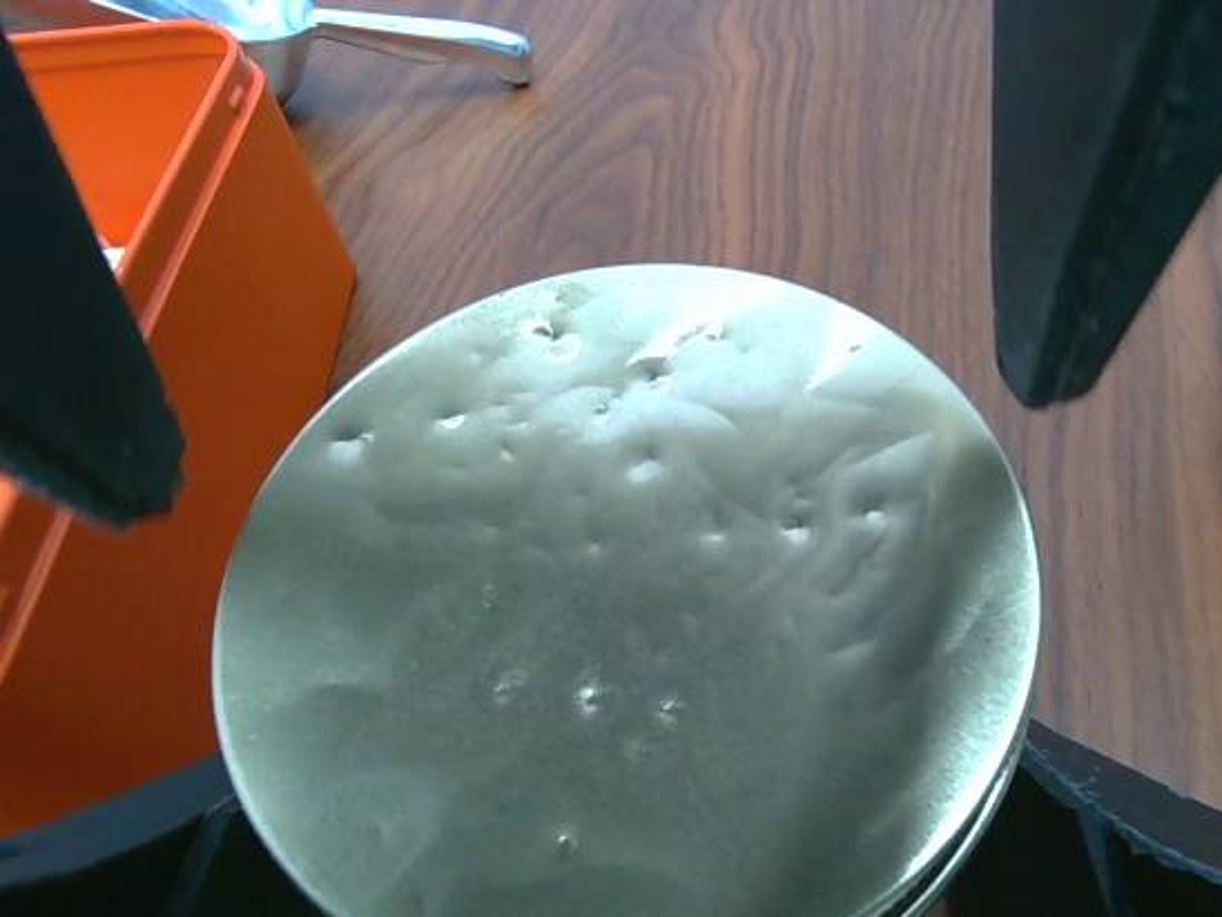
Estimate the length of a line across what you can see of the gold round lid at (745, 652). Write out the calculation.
Actual span ≈ 7.7 cm
Edges: (215, 652), (1035, 652)
Apparent span = 1035 − 215 = 820 px
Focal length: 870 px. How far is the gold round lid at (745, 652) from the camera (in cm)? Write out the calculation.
Distance = focal length × actual span ÷ apparent span = 870 × 7.7 ÷ 820 = 8.2 cm
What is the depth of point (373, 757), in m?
0.076
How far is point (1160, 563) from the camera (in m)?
0.168
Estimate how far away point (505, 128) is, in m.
0.271
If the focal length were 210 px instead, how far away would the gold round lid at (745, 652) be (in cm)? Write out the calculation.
Distance = focal length × actual span ÷ apparent span = 210 × 7.7 ÷ 820 = 2.0 cm
